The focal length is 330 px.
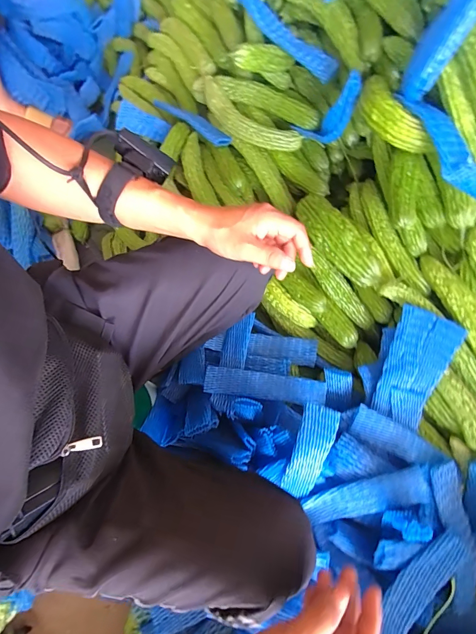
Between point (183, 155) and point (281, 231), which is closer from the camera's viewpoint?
point (281, 231)

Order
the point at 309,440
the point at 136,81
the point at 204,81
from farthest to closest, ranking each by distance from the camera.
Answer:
the point at 136,81 → the point at 204,81 → the point at 309,440

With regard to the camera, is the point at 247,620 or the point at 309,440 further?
the point at 309,440

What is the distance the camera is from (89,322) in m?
0.458

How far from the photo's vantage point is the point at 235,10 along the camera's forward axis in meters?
0.779

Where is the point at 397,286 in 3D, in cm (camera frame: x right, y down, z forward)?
(30.4, -5.2, 61.0)

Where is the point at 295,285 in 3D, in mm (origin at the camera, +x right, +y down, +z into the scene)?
(122, -58, 673)

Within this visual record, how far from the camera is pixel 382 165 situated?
66.7 centimetres

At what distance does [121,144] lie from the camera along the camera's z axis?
1.315ft

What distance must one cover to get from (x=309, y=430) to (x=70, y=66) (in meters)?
1.350

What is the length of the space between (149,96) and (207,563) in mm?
1118

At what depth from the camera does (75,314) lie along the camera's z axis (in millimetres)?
458

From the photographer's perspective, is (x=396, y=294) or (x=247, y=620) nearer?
(x=247, y=620)

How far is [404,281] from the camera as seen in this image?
613mm

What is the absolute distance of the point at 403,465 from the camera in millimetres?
541

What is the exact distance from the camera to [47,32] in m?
1.176

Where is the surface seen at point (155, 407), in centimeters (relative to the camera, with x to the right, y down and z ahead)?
(-16.8, 19.5, 68.6)

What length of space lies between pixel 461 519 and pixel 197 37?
3.890 feet

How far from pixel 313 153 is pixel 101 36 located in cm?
98.7

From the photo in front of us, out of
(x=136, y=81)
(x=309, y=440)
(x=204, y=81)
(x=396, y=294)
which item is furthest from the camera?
(x=136, y=81)

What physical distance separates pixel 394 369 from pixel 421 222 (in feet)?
0.939

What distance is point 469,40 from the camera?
498 millimetres

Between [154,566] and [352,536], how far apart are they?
366 mm
